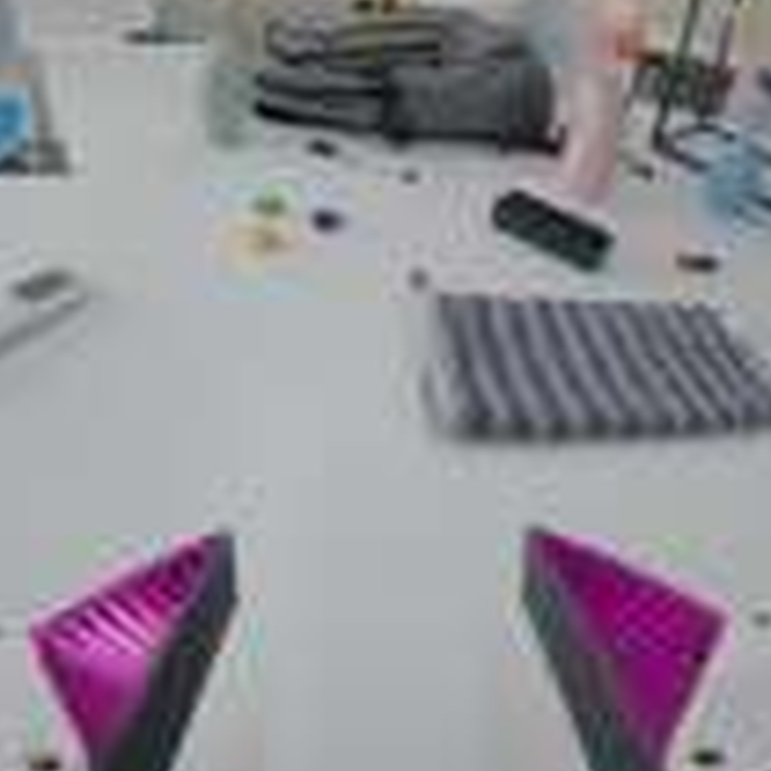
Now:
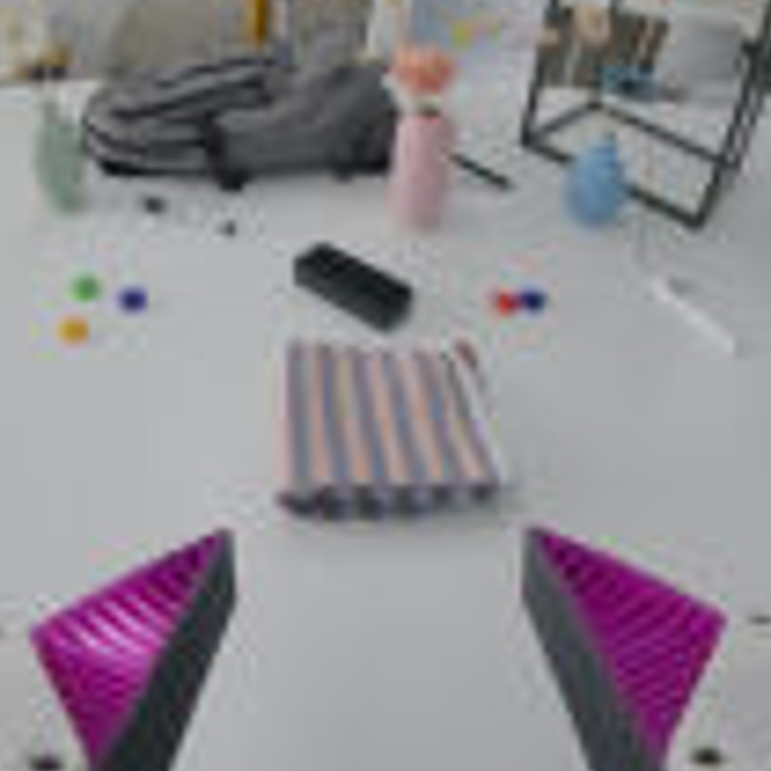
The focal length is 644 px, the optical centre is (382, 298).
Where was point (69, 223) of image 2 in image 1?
[228, 155]
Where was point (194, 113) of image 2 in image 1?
[365, 65]
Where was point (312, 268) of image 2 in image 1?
[511, 210]
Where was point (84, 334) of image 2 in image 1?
[275, 244]
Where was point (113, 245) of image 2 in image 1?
[283, 178]
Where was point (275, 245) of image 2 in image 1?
[456, 195]
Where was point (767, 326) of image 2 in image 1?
out of view
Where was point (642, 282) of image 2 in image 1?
out of view
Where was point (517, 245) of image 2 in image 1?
[676, 223]
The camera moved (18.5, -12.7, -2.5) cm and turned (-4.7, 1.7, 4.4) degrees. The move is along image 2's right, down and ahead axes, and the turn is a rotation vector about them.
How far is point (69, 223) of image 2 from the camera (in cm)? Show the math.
Same point in image 1: (228, 155)
Lens distortion: too large to triangulate
Depth: about 77.3 cm
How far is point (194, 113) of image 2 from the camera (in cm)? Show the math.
Same point in image 1: (365, 65)
Lens distortion: too large to triangulate
Depth: about 83.2 cm
